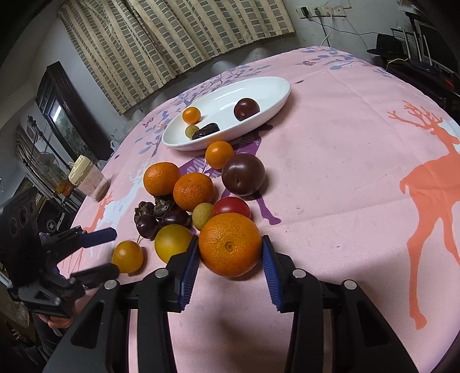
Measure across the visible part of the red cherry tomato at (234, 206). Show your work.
Physical size ≈ 2.9 cm
Opposite edges: (214, 206), (249, 207)
Size in pixels = √((249 - 214)² + (207 - 206)²) = 35 px
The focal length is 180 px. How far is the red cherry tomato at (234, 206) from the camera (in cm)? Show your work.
Distance = focal length × physical size / size in pixels = 180 × 2.9 / 35 = 14.9 cm
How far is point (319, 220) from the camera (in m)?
0.121
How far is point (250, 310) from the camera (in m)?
0.103
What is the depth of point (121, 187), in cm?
34.3
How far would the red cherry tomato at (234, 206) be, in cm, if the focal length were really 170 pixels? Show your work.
Distance = focal length × physical size / size in pixels = 170 × 2.9 / 35 = 14.1 cm
